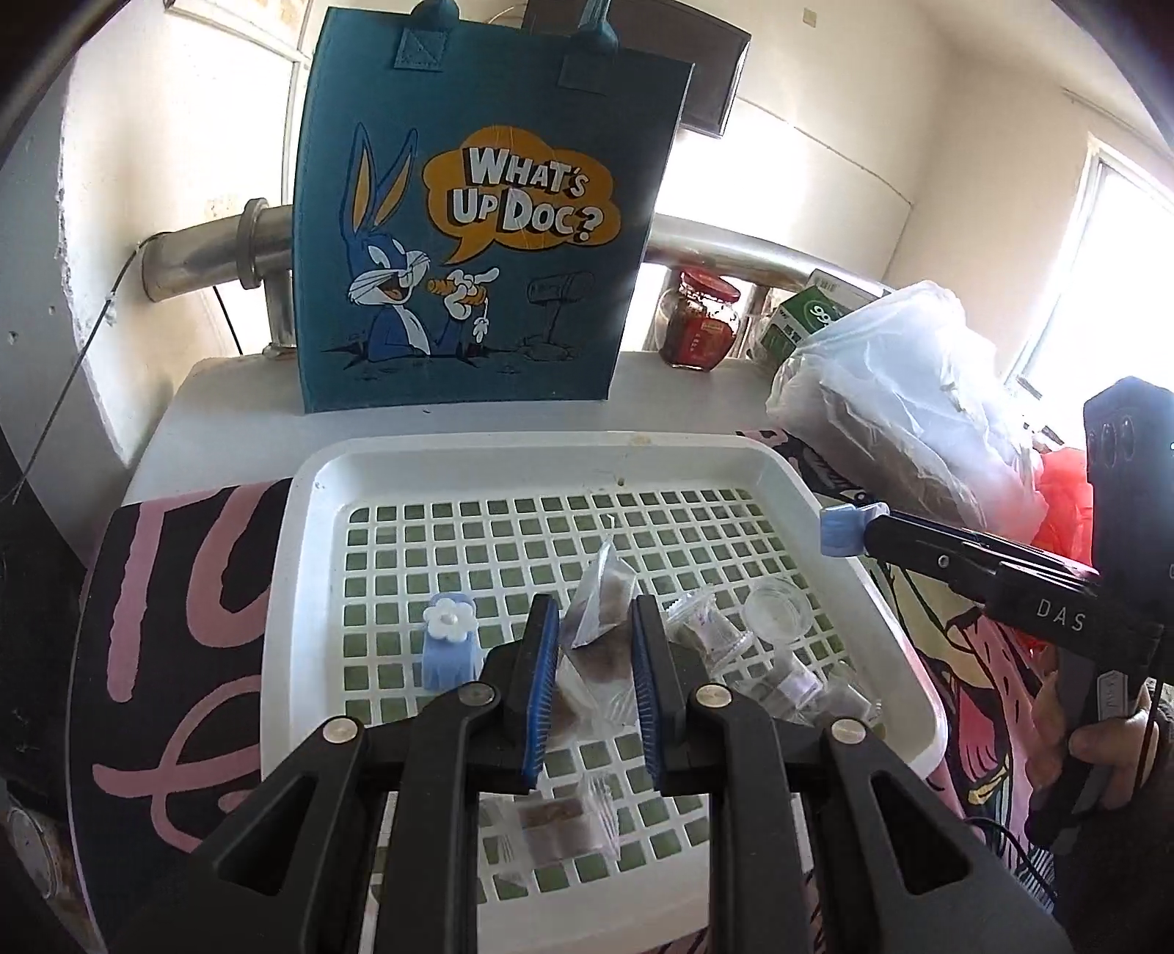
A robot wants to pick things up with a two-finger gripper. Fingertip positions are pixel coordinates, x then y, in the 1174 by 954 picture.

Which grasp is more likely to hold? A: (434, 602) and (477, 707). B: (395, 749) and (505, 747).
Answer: A

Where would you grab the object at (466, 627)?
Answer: [[401, 651], [502, 657]]

